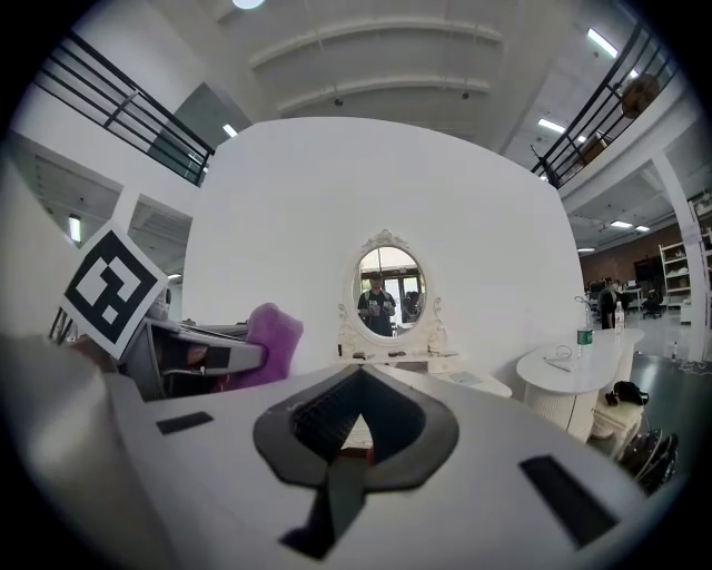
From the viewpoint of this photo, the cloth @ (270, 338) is 18 centimeters away.
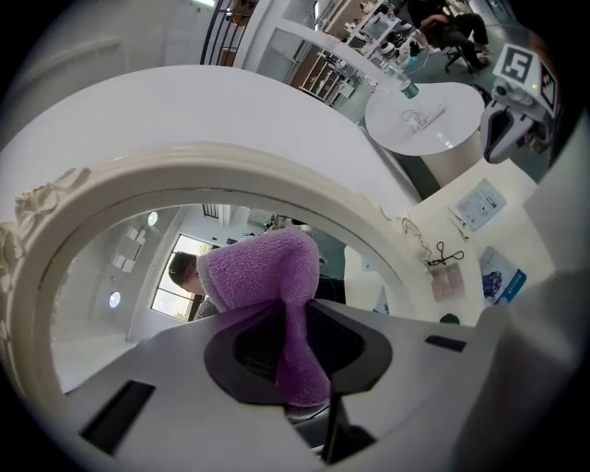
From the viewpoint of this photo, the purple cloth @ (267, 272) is 10 centimeters away.
